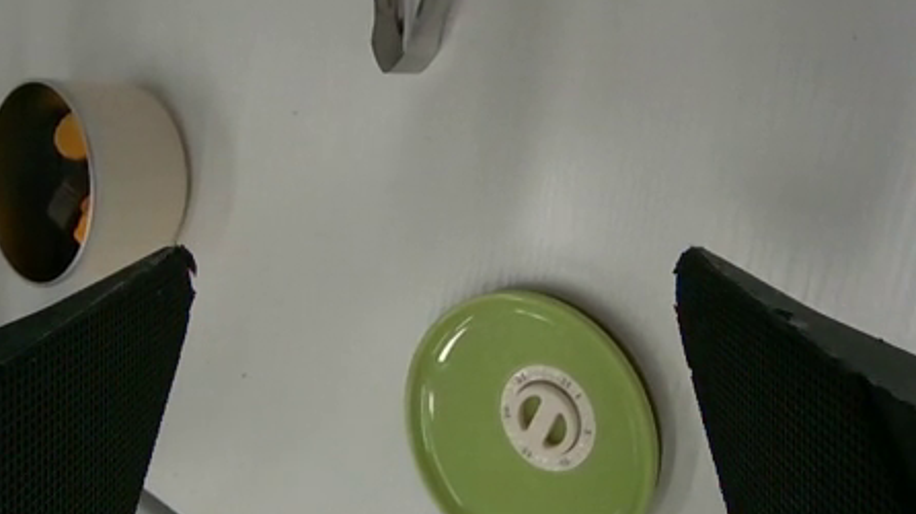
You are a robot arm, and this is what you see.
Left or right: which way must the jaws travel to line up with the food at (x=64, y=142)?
left

